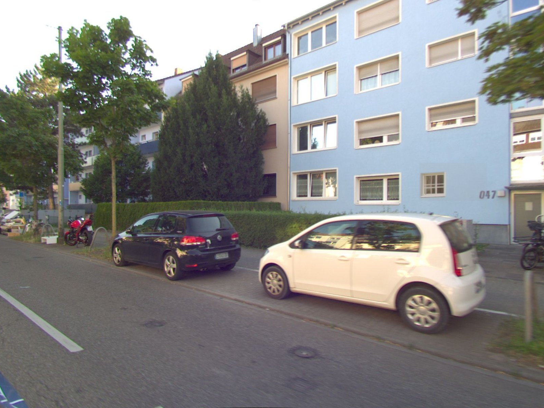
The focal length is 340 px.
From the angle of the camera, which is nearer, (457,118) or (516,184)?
(516,184)

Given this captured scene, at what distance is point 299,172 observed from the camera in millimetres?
19904

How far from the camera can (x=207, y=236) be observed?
7.23m

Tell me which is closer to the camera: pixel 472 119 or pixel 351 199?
pixel 472 119

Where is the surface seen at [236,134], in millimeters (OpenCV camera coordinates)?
(-1981, -3764, 18721)

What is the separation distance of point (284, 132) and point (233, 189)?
4832mm

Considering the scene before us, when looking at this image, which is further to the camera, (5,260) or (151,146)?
(151,146)

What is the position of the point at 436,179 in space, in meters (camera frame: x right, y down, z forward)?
(7.30, -1.06, 15.37)

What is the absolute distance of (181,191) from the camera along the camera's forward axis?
58.5ft

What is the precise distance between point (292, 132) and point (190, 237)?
555 inches

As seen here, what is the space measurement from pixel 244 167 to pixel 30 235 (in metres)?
11.3

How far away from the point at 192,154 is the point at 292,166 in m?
5.90

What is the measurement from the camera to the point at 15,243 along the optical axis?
14.7 meters

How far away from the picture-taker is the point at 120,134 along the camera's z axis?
10.7 m

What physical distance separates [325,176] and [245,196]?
4.61 metres

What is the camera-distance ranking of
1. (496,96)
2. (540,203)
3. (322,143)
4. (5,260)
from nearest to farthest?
(496,96), (5,260), (540,203), (322,143)

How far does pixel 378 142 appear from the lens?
56.1 ft

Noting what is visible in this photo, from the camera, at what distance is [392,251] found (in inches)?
182

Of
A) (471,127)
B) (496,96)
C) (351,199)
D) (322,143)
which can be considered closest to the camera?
(496,96)

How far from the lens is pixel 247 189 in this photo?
19253 millimetres

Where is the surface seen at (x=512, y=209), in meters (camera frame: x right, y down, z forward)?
(9.36, 0.23, 13.60)

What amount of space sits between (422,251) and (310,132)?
15.9 meters

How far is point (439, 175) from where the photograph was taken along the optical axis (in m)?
15.3
